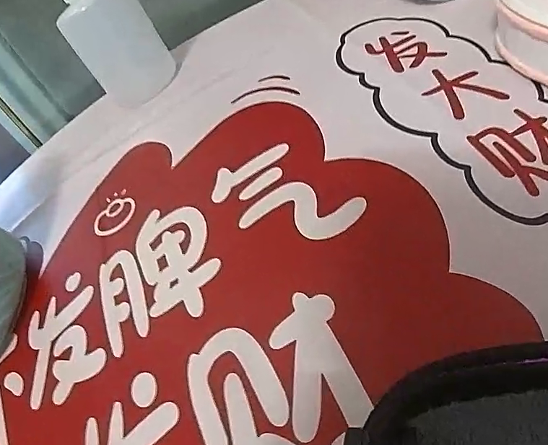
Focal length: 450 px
Checking: how far is the white squeeze bottle near x=114, y=37 from my camera right now? Reply in plain English.
Looks like 12.3 inches.
Checking: how far is the printed tablecloth near x=229, y=275 from my camera right now? Reply in plain English.
Looks like 8.1 inches.
Checking: how far is the point at x=48, y=418 from my camera right now? Reply in plain English.
Looks like 8.0 inches.
Checking: how far is the point at x=70, y=260 from my camera right now? Reply in plain English.
Looks like 10.6 inches.
Checking: how far is the point at x=528, y=213 from my camera right now? Reply in plain English.
Looks like 6.5 inches.
Checking: how far is the point at x=48, y=102 from my camera right now? Reply in plain English.
Looks like 18.3 inches.
how far away is the point at x=394, y=353 from the camera in this shot
Reply in plain English.
Approximately 6.0 inches.
What's the depth to the point at x=79, y=240? Reply in plain English.
It's roughly 10.9 inches from the lens.
